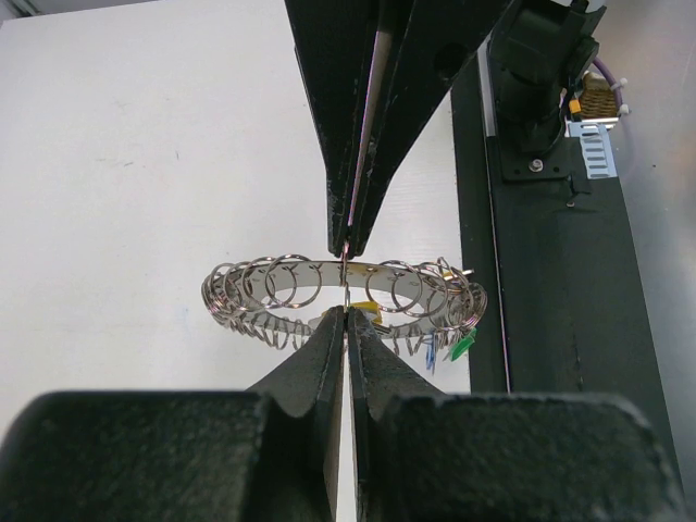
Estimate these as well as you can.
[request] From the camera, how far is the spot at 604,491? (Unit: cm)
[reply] around 3 cm
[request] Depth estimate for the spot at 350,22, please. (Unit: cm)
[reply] around 10 cm
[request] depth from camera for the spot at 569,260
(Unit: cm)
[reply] around 42 cm
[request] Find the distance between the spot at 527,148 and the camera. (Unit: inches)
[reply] around 18 in
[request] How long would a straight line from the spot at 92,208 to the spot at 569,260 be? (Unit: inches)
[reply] around 22 in
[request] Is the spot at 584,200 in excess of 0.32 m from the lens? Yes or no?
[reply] yes
